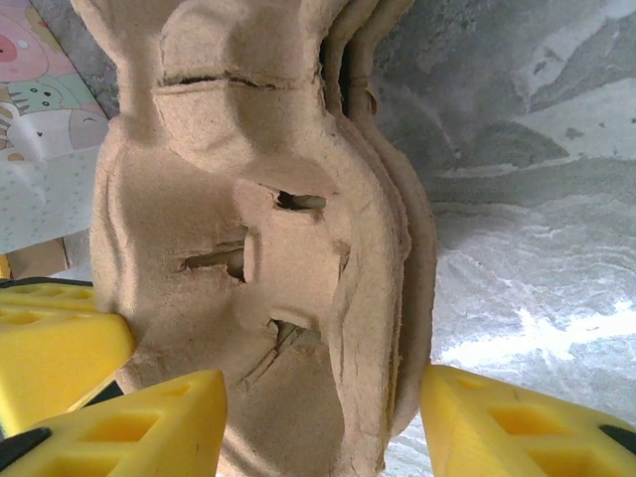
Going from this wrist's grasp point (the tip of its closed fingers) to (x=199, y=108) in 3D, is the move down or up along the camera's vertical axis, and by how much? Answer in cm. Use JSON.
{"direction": "up", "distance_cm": 6.2}

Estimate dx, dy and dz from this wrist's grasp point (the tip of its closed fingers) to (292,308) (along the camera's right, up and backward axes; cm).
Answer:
(-1.0, 1.2, -3.9)

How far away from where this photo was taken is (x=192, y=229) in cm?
13.0

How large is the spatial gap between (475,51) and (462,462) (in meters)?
0.11

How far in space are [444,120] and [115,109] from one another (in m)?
0.24

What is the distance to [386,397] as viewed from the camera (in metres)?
0.08

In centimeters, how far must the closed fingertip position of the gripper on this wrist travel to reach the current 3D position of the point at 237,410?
3.4

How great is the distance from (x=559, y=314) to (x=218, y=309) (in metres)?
0.11

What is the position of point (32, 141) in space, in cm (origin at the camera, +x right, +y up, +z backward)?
(-17.8, 6.0, -23.8)

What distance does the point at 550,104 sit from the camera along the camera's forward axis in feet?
0.35

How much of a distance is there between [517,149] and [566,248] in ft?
0.11

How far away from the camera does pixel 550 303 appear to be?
125 mm

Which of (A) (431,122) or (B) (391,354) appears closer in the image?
(B) (391,354)

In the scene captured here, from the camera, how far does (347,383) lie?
8.5 cm

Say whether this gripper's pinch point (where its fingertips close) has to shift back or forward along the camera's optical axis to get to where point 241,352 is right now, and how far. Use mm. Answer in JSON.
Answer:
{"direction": "forward", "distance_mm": 37}

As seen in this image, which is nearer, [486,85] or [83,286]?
[486,85]

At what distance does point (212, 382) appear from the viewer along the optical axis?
8.4 centimetres

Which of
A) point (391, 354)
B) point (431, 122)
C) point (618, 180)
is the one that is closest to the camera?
point (391, 354)

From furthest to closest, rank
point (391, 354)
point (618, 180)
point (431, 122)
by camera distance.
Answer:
point (431, 122), point (618, 180), point (391, 354)

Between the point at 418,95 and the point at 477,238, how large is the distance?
5.2 cm

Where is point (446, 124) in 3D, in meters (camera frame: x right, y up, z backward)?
(0.041, 0.037, -0.126)

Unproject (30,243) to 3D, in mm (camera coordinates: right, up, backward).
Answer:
(-227, -4, -301)

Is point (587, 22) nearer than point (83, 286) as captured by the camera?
Yes

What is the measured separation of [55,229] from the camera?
30.3 centimetres

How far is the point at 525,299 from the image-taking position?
0.13 meters

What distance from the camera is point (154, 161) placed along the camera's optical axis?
0.375 feet

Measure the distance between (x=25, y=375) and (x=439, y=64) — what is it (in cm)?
15.2
